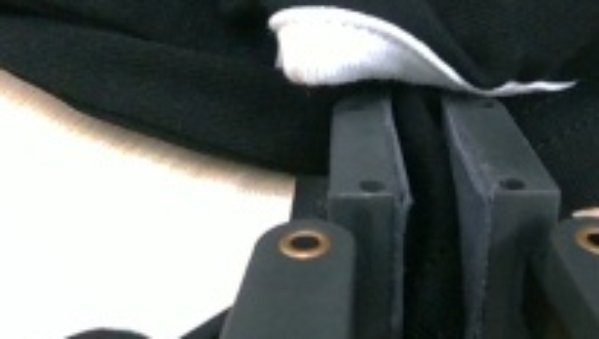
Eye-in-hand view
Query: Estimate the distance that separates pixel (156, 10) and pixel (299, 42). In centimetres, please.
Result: roughly 4.0cm
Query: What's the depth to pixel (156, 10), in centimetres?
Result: roughly 14.1cm
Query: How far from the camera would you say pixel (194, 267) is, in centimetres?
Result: roughly 13.2cm
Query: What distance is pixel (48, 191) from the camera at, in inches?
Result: roughly 5.5in
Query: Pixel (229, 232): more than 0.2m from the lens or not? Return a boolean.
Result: false
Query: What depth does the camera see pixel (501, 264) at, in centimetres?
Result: roughly 7.8cm
